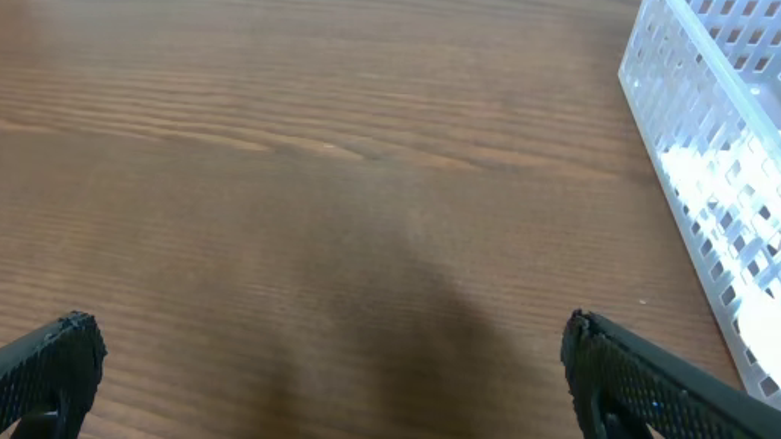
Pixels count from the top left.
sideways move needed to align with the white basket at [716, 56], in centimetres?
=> Around 18.7cm right.
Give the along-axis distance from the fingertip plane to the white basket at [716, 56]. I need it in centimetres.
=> Approximately 16.2cm.
